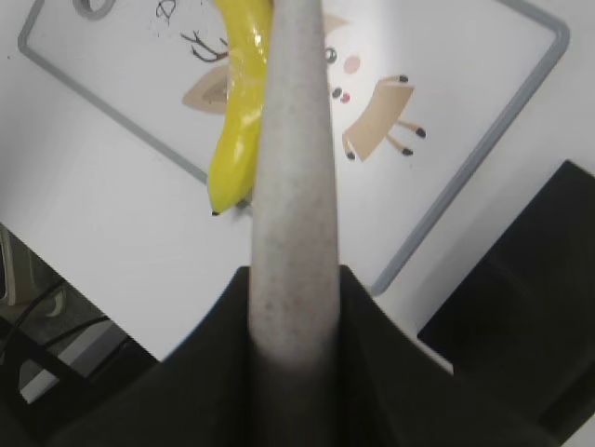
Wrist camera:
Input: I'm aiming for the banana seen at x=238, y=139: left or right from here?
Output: Left.
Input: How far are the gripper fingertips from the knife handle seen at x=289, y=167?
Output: 0.045 m.
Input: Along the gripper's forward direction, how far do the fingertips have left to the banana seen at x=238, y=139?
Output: 0.204 m.
